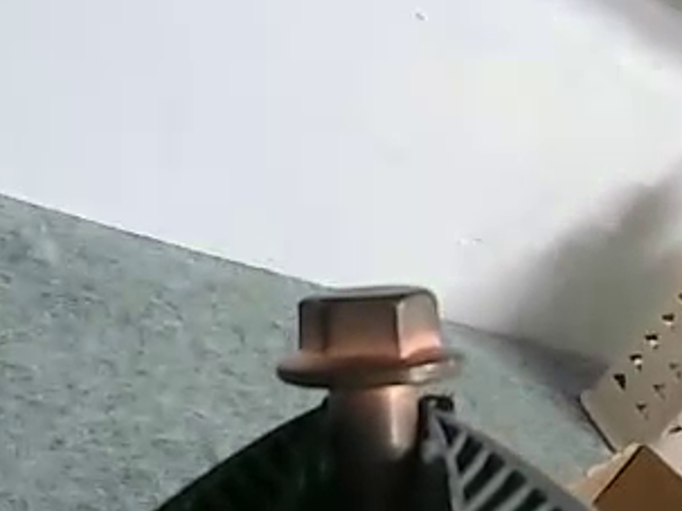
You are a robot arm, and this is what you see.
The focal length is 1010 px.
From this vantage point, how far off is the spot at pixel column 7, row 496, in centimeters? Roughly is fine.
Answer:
32
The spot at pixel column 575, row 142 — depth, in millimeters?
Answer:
563
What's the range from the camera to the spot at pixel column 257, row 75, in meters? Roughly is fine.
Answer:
0.47
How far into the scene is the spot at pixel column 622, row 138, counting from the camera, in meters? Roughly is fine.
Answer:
0.57
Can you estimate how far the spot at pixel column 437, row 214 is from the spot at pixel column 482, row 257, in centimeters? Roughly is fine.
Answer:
5
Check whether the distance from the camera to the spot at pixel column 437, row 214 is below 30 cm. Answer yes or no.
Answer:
no
